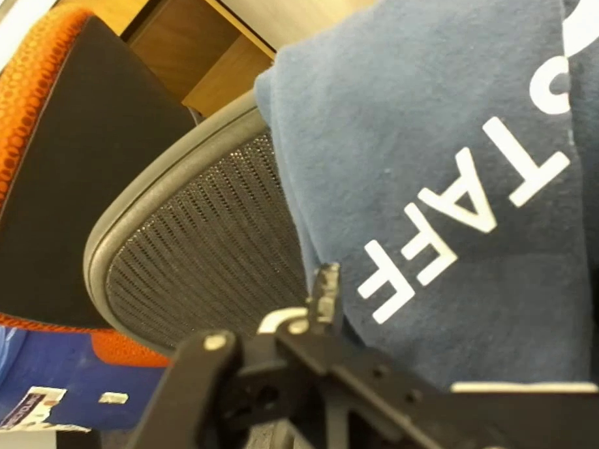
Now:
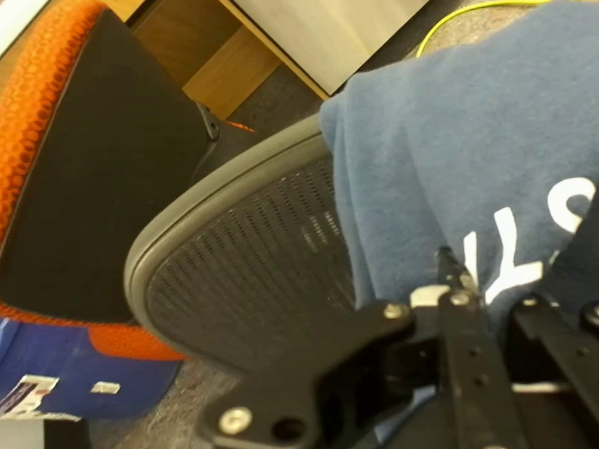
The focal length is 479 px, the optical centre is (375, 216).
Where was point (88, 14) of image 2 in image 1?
[73, 21]
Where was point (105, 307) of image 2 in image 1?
[97, 312]
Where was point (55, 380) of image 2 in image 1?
[62, 391]
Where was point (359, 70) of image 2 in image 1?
hidden
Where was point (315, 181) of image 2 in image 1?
[252, 160]
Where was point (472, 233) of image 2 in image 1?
moved
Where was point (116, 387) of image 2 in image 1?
[124, 397]
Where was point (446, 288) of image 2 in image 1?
moved
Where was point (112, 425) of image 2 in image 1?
[123, 435]
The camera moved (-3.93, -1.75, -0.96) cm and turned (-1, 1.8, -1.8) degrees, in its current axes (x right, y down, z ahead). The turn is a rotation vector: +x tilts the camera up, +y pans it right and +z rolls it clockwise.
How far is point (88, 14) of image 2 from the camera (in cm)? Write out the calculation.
In image 1: (73, 21)
Lens distortion: small
With the camera's turn undone = (73, 21) rotated by (1, -1.8, 1.8) degrees = (56, -3)
Shift in x = 56 - 88 = -32 px
Pixels from centre = 56 - 375 = -319 px
Depth = (focal length * move right - pixels from centre * move ahead) / shift = (479 * (-3.93) - (-319) * (-0.96)) / (-32) = (-1882.47 - 306.24) / (-32) = -2188.71 / (-32) = 68.4 cm
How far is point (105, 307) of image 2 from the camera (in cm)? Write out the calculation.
In image 1: (97, 312)
Lens distortion: small
With the camera's turn undone = (97, 312) rotated by (1, -1.8, 1.8) degrees = (75, 296)
Shift in x = 75 - 105 = -30 px
Pixels from centre = 75 - 375 = -300 px
Depth = (focal length * move right - pixels from centre * move ahead) / shift = (479 * (-3.93) - (-300) * (-0.96)) / (-30) = (-1882.47 - 288) / (-30) = -2170.47 / (-30) = 72.3 cm
